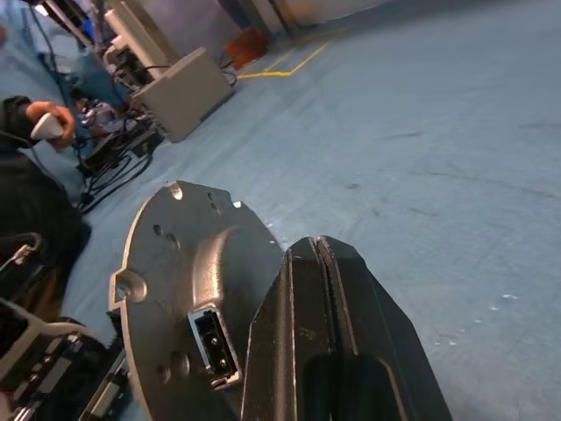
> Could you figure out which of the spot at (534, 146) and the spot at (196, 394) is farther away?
the spot at (534, 146)
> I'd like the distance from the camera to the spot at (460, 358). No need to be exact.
6 inches
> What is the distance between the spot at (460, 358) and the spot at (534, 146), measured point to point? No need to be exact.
5 inches
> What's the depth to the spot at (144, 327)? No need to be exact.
3 inches
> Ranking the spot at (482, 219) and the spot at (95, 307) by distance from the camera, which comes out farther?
the spot at (95, 307)
